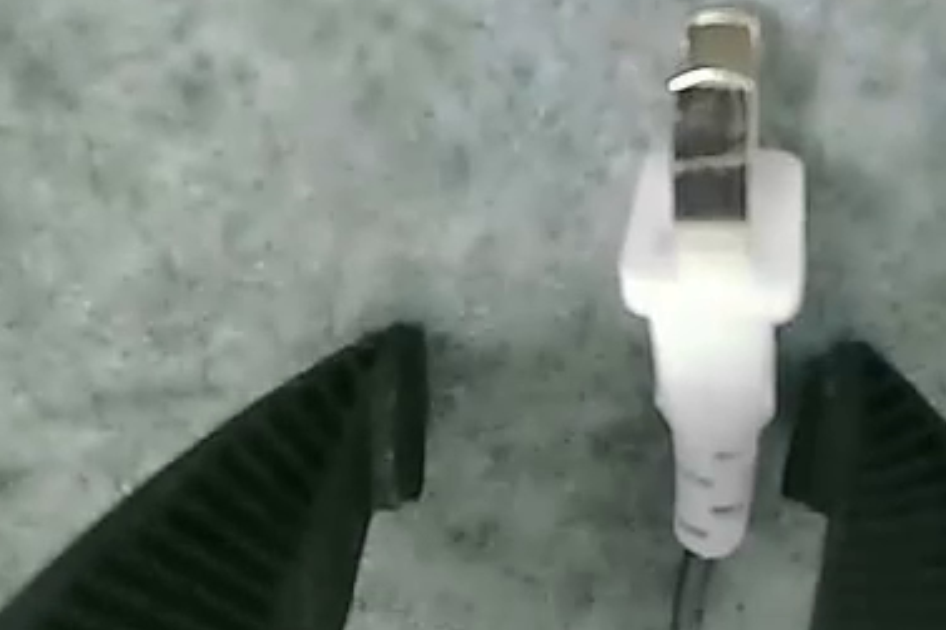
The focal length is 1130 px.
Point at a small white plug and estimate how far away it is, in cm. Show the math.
Location: (711, 262)
Edges: (619, 260), (798, 302)
Apparent size = sqrt((798 - 619)^2 + (302 - 260)^2) = 184 px
Real size: about 1.6 cm
Depth = focal length * real size / apparent size = 1130 * 1.6 / 184 = 9.8 cm
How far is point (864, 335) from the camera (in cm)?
11.9
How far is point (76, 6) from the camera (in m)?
0.10
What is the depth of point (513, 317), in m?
0.12
